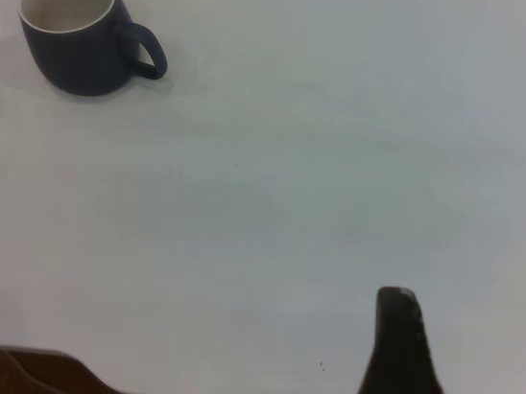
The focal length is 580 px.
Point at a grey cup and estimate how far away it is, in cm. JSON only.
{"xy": [82, 34], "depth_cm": 48.1}
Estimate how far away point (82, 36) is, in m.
0.482
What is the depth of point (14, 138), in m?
0.533
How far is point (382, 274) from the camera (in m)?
0.482
